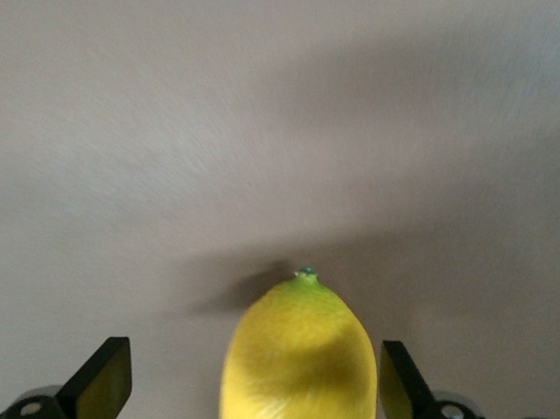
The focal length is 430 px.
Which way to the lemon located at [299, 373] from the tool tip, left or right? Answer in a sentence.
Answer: To reach the lemon located at [299, 373], the hand has to go right.
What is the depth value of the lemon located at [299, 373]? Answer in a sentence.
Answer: The lemon located at [299, 373] appears at a camera distance of 5.8 inches.
